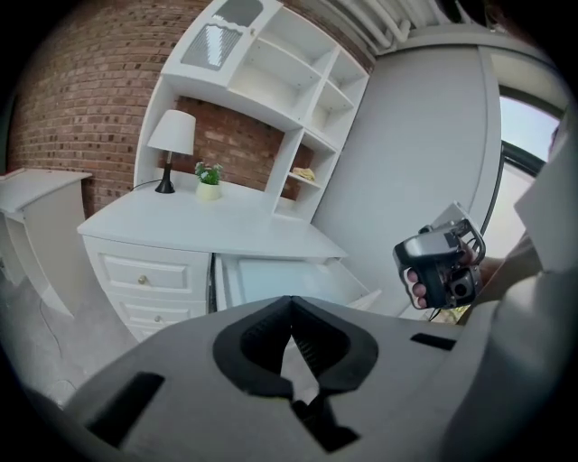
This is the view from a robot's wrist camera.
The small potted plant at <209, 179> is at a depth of 57.1 cm.
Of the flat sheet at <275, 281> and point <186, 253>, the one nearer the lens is point <186, 253>.
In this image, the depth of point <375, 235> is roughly 83.1 cm.
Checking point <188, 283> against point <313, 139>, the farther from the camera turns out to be point <313, 139>.
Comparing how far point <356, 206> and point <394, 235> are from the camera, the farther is point <356, 206>.
